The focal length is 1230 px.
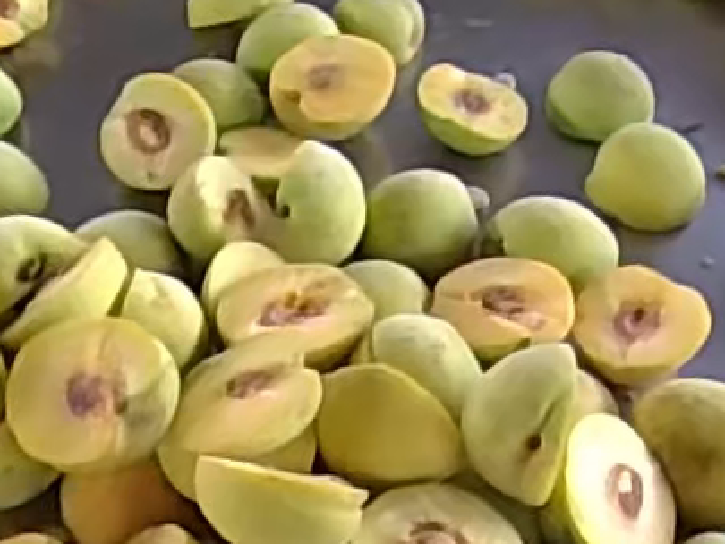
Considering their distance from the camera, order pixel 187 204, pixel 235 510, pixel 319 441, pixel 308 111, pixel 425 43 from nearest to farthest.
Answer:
pixel 235 510 < pixel 319 441 < pixel 187 204 < pixel 308 111 < pixel 425 43

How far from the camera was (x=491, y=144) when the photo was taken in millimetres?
613

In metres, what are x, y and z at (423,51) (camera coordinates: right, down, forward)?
(0.034, -0.124, 0.688)

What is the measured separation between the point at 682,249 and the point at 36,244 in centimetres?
30.4

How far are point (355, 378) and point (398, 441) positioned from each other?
0.028 metres

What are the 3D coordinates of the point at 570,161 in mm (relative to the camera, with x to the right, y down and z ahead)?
(108, -57, 635)

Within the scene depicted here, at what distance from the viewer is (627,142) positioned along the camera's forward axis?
602mm

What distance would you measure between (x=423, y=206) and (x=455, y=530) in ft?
0.595

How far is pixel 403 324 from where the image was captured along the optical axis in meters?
0.485

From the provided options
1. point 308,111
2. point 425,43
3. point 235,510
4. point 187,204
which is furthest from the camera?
point 425,43

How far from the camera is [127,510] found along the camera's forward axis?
1.530ft

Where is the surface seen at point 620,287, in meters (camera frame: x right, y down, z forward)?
(0.113, 0.007, 0.537)

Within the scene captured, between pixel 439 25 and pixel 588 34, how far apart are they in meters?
0.086

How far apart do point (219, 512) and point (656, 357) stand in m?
0.200

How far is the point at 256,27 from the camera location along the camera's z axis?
659 millimetres

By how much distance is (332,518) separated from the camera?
1.370 ft

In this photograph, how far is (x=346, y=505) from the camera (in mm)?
420

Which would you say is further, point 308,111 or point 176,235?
point 308,111

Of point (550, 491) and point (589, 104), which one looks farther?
point (589, 104)

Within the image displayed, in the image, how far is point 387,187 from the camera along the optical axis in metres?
0.575

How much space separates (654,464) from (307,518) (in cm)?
14.8

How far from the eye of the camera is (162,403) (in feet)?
1.427
